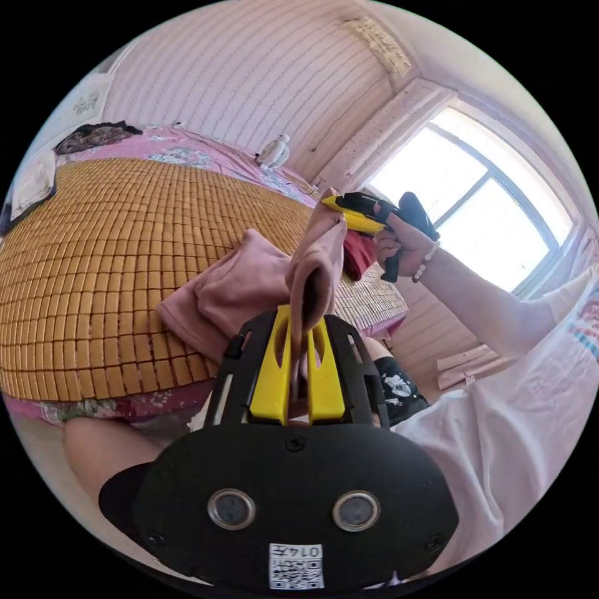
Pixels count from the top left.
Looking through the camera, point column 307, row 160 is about 2226 millimetres away.
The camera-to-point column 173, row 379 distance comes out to 233 millimetres.
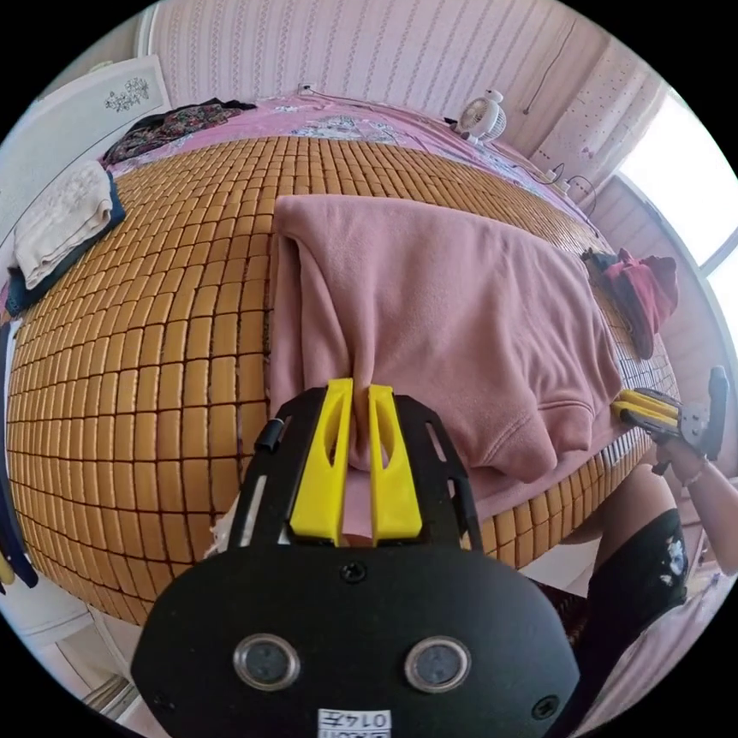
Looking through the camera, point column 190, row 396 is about 204 millimetres away.
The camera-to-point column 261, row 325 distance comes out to 246 millimetres.
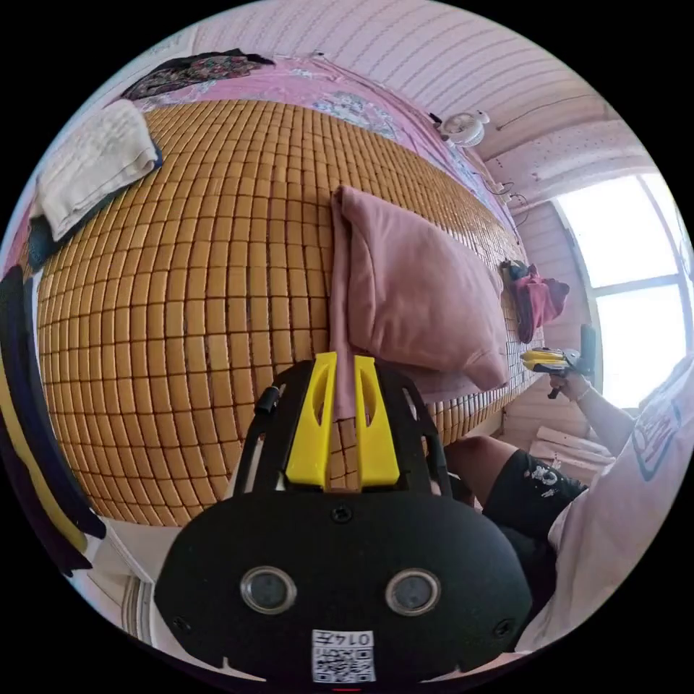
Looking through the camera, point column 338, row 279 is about 330 millimetres away.
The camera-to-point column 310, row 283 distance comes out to 320 millimetres.
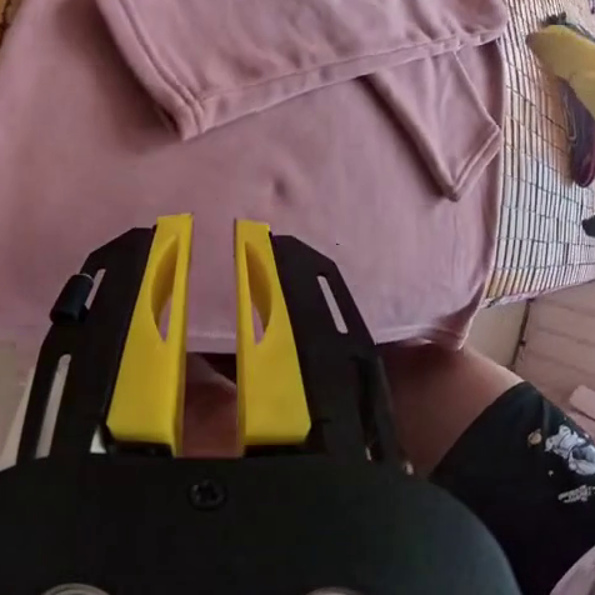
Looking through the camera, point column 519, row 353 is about 2304 millimetres away.
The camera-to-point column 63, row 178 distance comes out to 217 millimetres.
